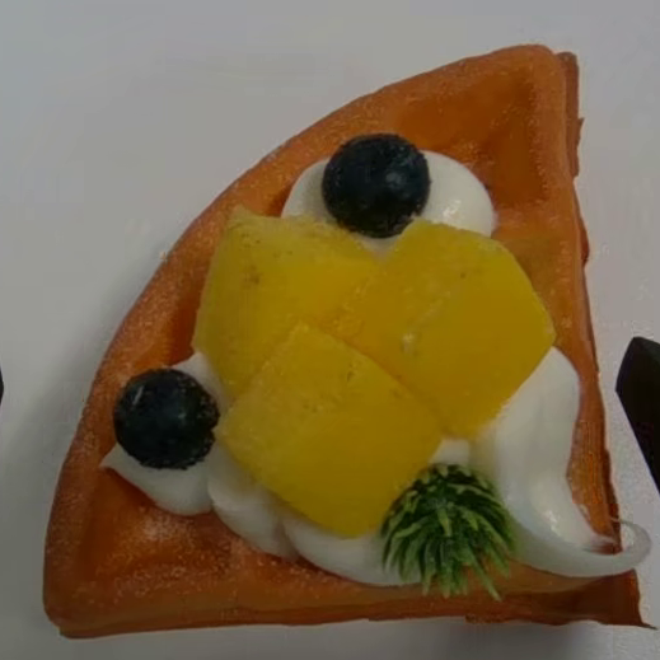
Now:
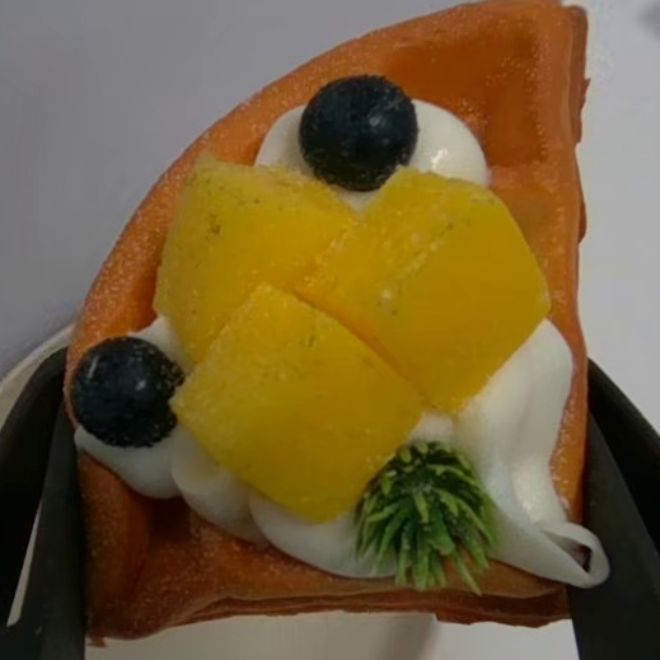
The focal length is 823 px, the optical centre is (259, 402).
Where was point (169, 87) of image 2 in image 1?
out of view
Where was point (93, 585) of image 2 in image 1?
on the gripper
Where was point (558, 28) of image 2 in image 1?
moved
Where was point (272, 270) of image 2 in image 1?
moved
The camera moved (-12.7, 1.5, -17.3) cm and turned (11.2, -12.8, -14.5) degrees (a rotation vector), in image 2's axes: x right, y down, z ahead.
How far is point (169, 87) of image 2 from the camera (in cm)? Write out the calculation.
Match in image 1: out of view, so can't triangulate
Depth by eye ≈ 32.3 cm
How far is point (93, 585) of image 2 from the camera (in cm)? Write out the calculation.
Match in image 1: it moves with the camera, so can't triangulate
Depth by eye ≈ 10.6 cm
